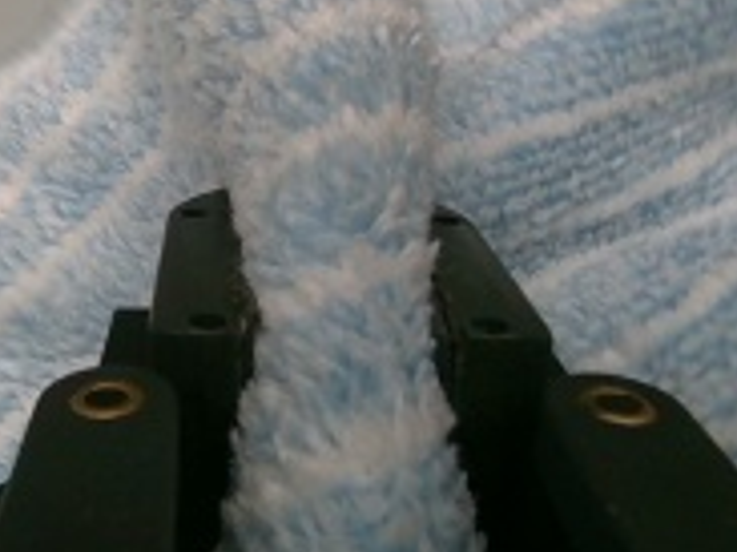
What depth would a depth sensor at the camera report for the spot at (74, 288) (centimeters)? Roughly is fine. 11
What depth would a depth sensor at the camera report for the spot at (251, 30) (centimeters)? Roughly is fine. 10
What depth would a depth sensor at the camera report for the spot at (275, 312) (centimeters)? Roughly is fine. 9
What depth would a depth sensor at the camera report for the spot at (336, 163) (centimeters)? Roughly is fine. 9
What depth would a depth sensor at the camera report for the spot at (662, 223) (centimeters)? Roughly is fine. 13
